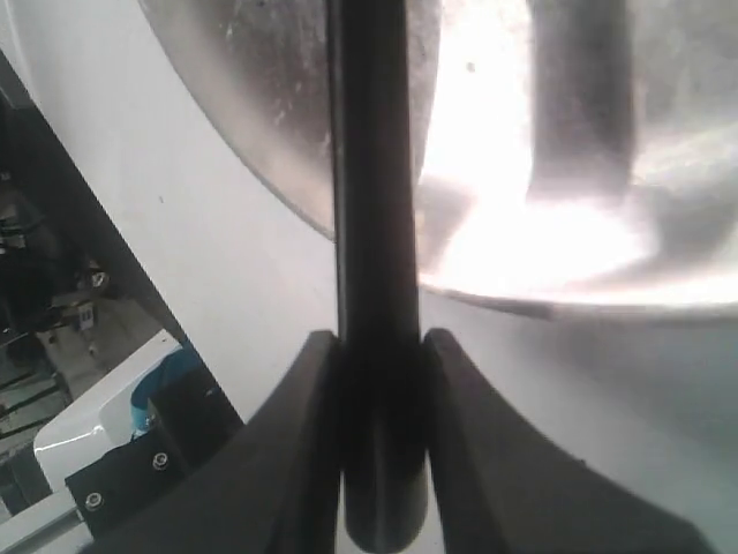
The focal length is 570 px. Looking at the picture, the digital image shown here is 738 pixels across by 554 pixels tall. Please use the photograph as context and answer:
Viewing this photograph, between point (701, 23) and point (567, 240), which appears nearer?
point (701, 23)

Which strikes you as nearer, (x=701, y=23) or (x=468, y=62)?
(x=701, y=23)

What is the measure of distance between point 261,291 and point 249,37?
98 mm

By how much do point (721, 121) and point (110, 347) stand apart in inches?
128.46

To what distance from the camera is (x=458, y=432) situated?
0.266ft

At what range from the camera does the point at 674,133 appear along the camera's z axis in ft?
0.29

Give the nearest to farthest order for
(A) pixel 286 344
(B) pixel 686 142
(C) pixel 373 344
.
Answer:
(B) pixel 686 142, (C) pixel 373 344, (A) pixel 286 344

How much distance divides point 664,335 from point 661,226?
0.02 m

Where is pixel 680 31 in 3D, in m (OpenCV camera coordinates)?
(0.045, -0.031, 0.082)

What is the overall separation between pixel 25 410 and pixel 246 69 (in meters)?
3.67

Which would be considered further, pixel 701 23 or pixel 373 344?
pixel 373 344

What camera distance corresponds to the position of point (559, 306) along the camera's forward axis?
0.336ft

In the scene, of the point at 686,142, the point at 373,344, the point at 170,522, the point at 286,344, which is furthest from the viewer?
the point at 286,344

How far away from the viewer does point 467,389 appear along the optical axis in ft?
0.30

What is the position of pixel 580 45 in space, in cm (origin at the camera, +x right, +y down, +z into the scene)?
(3.5, -3.4, 9.3)

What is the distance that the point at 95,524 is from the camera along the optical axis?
0.32 metres

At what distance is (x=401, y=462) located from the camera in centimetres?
11.0

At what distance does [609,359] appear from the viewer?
0.11m

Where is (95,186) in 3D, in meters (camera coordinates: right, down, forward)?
(-0.164, -0.040, 0.345)

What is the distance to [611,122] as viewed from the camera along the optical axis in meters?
0.09

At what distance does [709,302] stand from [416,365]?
5.1 cm

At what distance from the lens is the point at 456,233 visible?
12.1cm

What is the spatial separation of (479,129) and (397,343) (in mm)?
46
